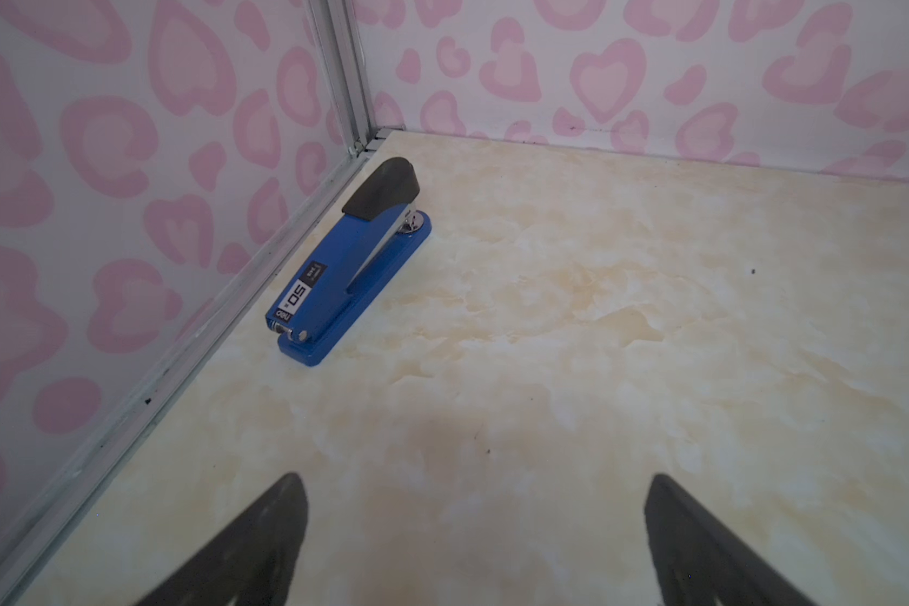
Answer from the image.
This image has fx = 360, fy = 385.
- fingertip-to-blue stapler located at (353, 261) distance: 180 millimetres
